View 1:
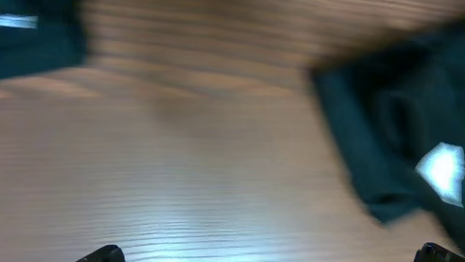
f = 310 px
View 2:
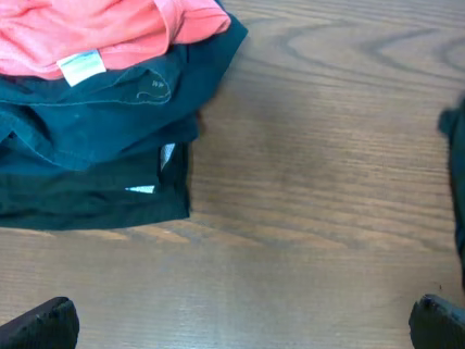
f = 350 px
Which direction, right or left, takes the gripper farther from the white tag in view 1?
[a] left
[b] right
[a]
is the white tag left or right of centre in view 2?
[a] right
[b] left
[b]
